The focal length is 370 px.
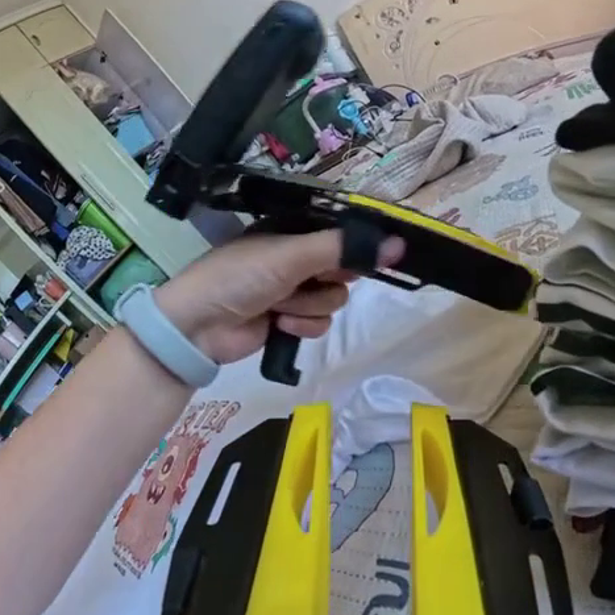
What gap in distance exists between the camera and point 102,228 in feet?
6.965

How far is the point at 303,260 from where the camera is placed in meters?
0.182

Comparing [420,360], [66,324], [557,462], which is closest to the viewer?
[557,462]

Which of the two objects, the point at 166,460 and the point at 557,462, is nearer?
the point at 557,462

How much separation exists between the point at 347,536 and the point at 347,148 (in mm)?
1586

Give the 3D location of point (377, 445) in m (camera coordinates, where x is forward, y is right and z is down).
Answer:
(0.225, 0.044, 0.088)

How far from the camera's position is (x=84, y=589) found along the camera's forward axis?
345 millimetres

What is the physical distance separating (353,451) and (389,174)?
513mm

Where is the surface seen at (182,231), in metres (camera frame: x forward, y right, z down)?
(2.427, -0.814, -0.521)

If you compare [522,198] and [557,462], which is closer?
[557,462]

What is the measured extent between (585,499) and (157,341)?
203mm

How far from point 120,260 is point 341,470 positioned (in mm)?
2321

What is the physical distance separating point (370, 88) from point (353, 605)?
1.886 meters

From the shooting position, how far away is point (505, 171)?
461 mm

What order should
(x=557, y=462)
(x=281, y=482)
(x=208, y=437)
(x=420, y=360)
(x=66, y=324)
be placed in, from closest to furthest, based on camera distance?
(x=281, y=482) → (x=557, y=462) → (x=420, y=360) → (x=208, y=437) → (x=66, y=324)

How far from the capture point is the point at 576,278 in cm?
11.0

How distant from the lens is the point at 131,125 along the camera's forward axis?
2376 millimetres

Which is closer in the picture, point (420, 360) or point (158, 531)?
point (420, 360)

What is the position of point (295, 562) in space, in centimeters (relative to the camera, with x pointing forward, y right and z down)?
(6.0, -0.4, 4.8)

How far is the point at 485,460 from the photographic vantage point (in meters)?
0.080

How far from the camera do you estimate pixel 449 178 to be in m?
0.580

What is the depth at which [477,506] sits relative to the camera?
67mm

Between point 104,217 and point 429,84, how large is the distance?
6.131ft
